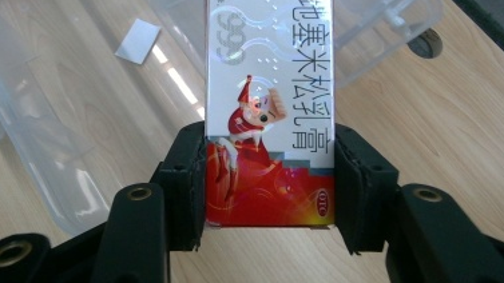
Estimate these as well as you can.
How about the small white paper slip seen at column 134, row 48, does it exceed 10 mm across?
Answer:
Yes.
